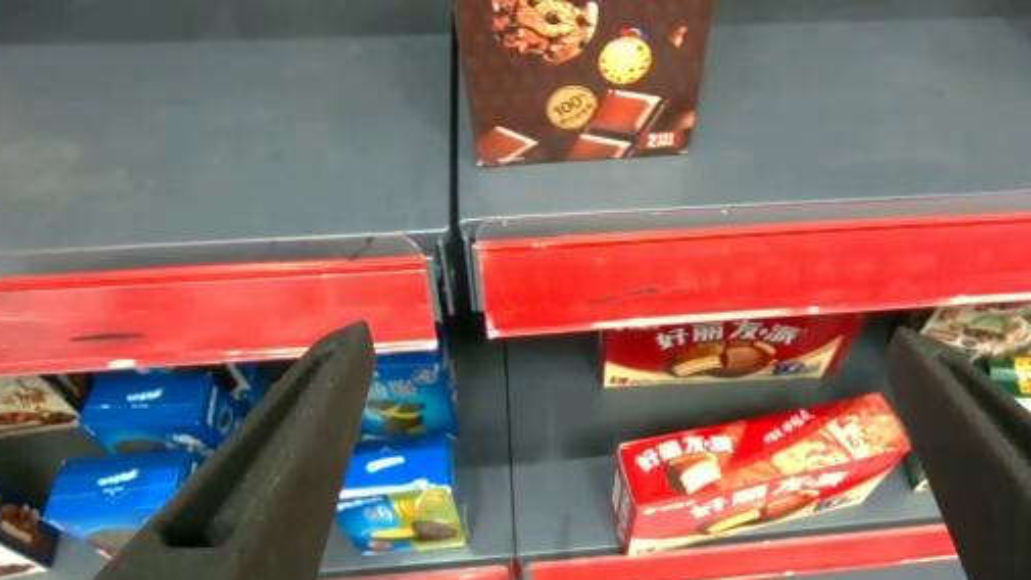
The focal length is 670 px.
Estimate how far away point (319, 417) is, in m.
0.096
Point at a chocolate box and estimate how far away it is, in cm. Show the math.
Position in the image: (582, 68)
Edge pixels: (466, 82), (699, 82)
Apparent span = 699 - 466 = 233 px
True span: about 10.3 cm
Distance = focal length * true span / apparent span = 670 * 10.3 / 233 = 29.6 cm
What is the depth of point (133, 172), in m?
0.292
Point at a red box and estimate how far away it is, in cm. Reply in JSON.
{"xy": [715, 480], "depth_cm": 56.0}
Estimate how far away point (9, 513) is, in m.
0.541
